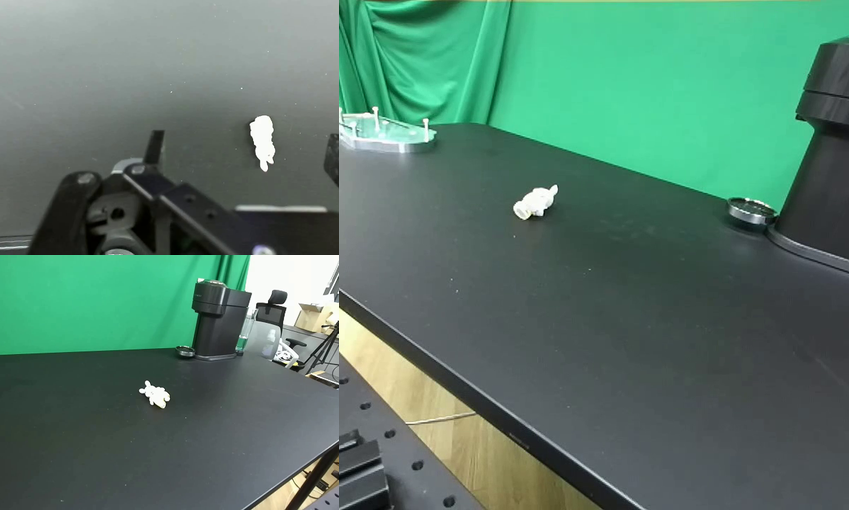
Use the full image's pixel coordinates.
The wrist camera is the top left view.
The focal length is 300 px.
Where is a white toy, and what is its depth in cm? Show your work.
Pixel: (263, 140)
Edges: (261, 115), (264, 171)
Apparent size = √((264 − 261)² + (171 − 115)²) = 56 px
Real size ≈ 10.1 cm
Depth = focal length × real size ÷ apparent size = 300 × 10.1 ÷ 56 = 54.1 cm
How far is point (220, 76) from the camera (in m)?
0.509
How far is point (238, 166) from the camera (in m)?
0.563
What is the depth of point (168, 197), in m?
0.092
